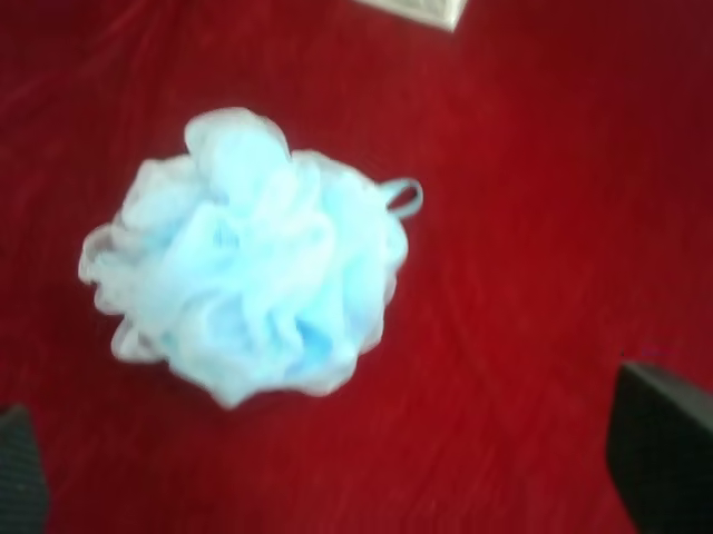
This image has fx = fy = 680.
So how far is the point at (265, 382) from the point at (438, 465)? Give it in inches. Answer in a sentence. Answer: I'd say 4.3in.
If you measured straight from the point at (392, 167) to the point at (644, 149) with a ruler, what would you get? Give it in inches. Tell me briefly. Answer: Looks like 6.2in.
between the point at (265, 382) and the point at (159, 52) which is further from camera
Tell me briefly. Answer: The point at (159, 52), by depth.
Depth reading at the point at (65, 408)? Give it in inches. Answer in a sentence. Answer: It's about 14.3in away.
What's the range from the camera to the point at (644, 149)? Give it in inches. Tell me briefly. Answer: Estimated at 16.9in.
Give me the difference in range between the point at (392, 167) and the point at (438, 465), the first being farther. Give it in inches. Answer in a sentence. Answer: I'd say 2.3in.
